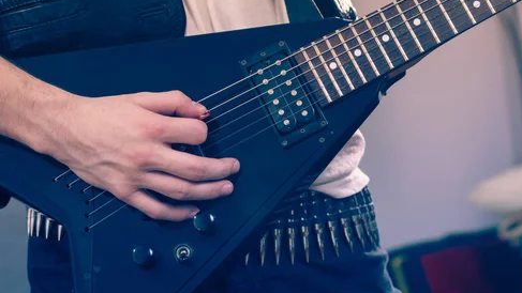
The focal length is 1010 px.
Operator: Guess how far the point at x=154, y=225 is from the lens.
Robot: That's 84.6 cm.
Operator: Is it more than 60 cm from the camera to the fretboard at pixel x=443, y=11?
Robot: yes
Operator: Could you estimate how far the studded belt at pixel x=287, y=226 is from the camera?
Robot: Roughly 88.1 cm from the viewpoint.
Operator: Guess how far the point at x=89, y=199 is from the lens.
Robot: It's about 85.1 cm away.
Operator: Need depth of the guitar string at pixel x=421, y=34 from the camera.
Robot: That's 89.2 cm.
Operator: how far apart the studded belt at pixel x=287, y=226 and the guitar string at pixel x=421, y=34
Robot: Straight line: 20.5 cm.
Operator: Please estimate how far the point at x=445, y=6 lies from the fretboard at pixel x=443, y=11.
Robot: Around 0.5 cm.
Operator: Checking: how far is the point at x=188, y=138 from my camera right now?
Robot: Around 82.9 cm.
